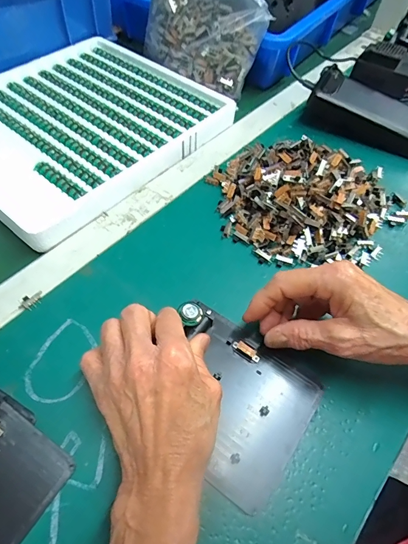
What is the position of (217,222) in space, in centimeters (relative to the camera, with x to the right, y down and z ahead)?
(1.4, -5.3, 38.3)

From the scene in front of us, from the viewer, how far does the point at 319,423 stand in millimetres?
270

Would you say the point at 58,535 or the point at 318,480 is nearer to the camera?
the point at 58,535

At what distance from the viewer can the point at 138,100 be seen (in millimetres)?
486

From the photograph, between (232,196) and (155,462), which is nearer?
(155,462)

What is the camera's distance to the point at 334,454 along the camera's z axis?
258mm

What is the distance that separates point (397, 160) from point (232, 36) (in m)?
0.267

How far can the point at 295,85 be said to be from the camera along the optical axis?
0.520 meters

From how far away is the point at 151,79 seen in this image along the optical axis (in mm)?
521

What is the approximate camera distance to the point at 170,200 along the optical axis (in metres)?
0.400

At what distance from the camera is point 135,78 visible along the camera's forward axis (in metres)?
0.523

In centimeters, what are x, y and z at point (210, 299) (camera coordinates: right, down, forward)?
(0.6, 2.6, 32.9)

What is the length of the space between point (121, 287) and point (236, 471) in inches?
7.01

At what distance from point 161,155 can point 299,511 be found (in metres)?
0.374

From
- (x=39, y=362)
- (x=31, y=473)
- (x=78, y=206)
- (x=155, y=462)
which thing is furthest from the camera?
(x=78, y=206)

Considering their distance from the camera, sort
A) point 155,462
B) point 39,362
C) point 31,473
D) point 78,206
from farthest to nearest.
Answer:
point 78,206
point 39,362
point 31,473
point 155,462

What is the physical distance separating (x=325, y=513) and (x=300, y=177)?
0.939 feet

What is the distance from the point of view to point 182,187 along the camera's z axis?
1.348 ft

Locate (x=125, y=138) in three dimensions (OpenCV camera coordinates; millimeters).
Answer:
(-96, -163, 434)

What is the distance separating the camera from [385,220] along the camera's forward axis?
0.393m

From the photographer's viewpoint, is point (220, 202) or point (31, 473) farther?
point (220, 202)

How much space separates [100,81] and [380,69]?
1.260 feet

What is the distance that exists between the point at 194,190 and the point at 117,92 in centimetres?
21.0
